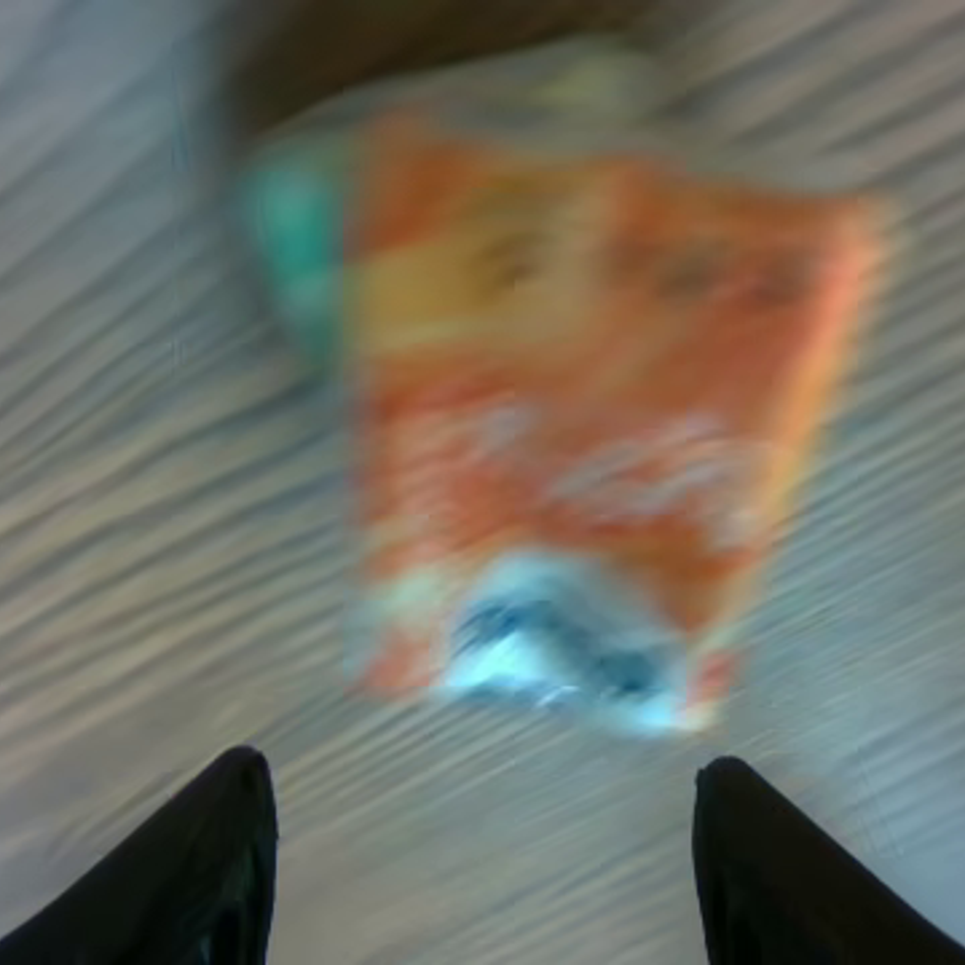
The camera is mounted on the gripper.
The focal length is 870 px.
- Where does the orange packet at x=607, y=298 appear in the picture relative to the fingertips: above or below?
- above
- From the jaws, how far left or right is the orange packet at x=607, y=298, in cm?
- right by 1.0 cm
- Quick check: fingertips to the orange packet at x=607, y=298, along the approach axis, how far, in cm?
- 1.7 cm
